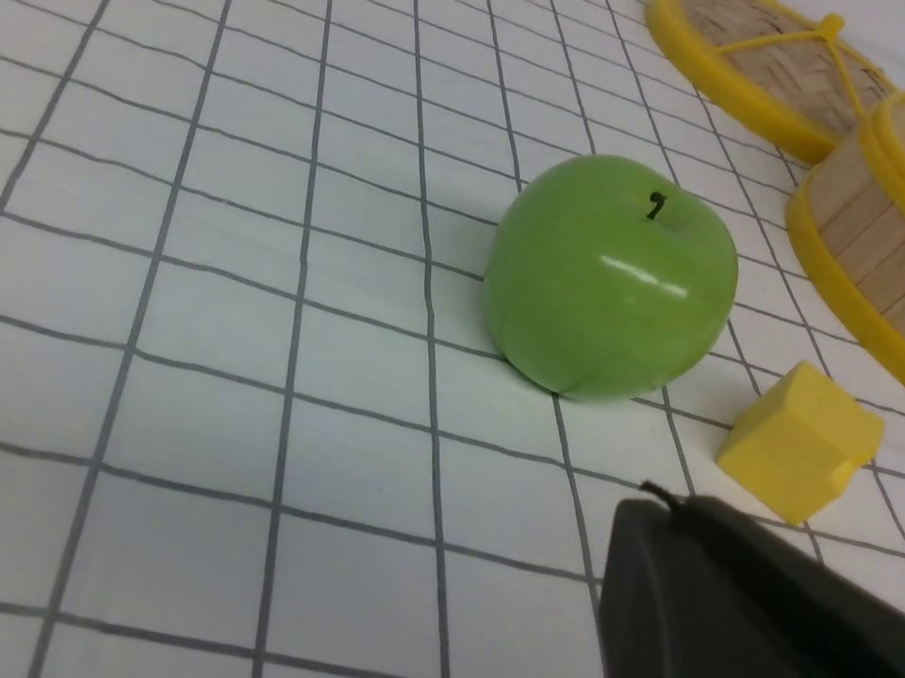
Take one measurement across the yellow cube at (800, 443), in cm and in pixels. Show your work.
Actual size: about 4.8 cm
Endpoints: (756, 497), (845, 391)
Size in pixels = sqrt((845 - 756)^2 + (497 - 391)^2) = 138 px
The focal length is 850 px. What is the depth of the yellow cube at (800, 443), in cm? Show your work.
Depth = focal length * actual size / size in pixels = 850 * 4.8 / 138 = 29.6 cm
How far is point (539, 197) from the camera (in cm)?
26.7
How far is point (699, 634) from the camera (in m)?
0.086
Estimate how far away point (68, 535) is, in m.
0.200
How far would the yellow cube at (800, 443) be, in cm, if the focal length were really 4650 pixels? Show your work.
Depth = focal length * actual size / size in pixels = 4650 * 4.8 / 138 = 161.7 cm
